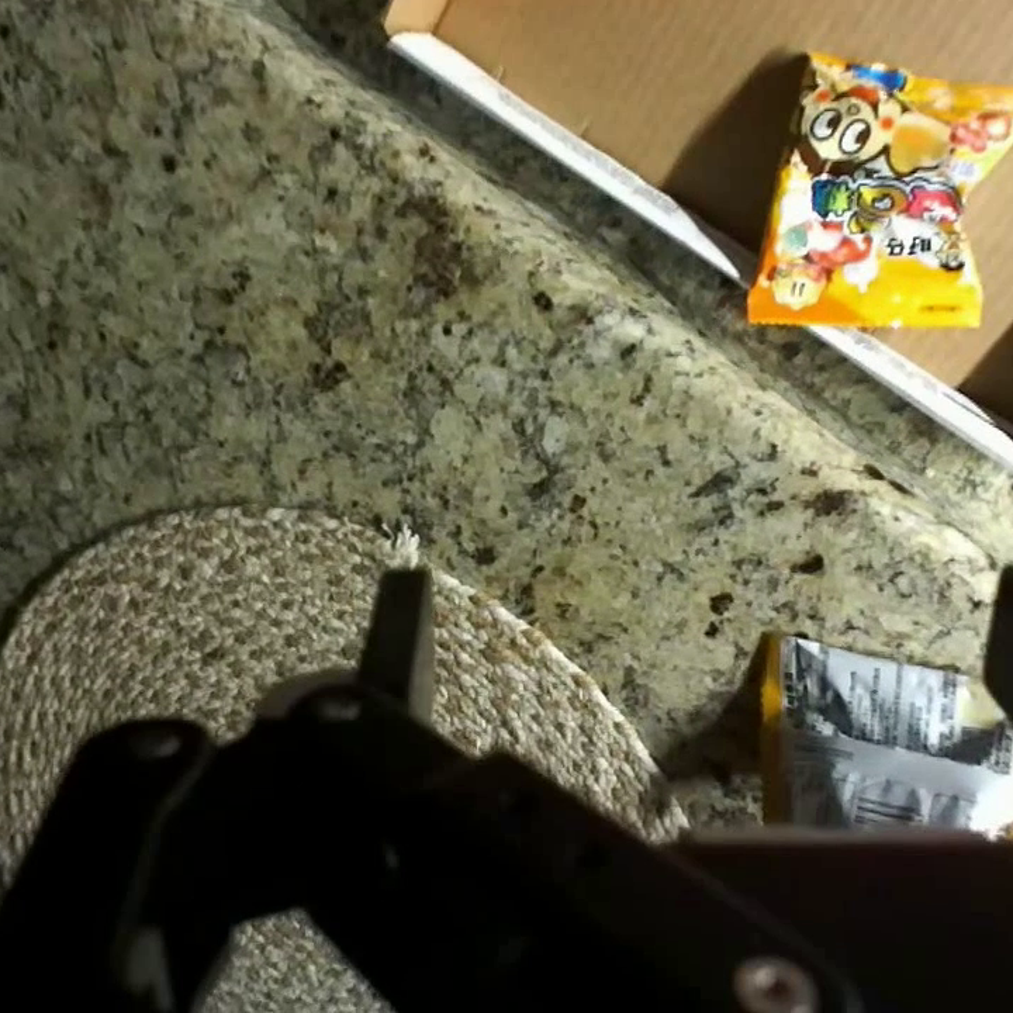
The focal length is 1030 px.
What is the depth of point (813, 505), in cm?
35.4
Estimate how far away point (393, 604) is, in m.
0.142
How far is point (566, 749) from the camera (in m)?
0.411
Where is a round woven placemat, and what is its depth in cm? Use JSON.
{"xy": [211, 607], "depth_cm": 44.6}
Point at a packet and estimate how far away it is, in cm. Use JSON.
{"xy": [905, 135], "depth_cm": 39.2}
